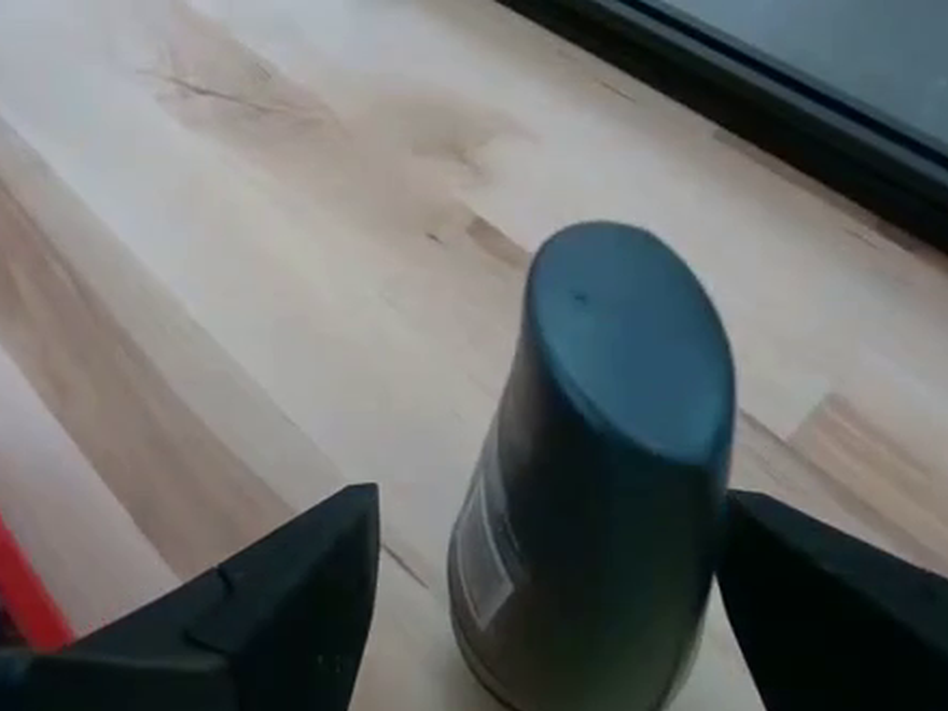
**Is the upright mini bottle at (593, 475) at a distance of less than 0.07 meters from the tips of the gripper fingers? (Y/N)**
Y.

